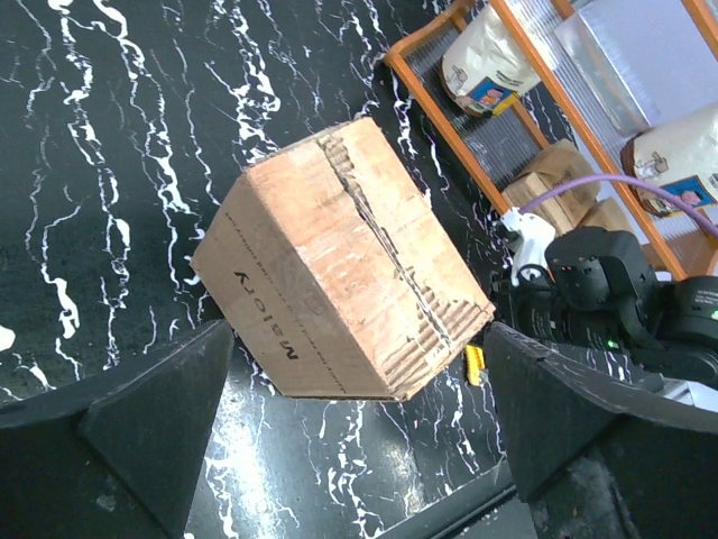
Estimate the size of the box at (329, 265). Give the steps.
Actual span ≈ 16.3 cm
Endpoints: (262, 162), (413, 393)
Span in the image = √((413 - 262)² + (393 - 162)²) = 276 px
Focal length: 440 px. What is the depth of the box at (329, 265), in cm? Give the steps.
Depth = focal length × actual span / span in the image = 440 × 16.3 / 276 = 26.0 cm
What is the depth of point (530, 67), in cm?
53.8
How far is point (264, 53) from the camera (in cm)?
52.5
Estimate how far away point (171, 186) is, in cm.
43.8
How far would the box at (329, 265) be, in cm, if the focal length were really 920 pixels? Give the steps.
Depth = focal length × actual span / span in the image = 920 × 16.3 / 276 = 54.3 cm
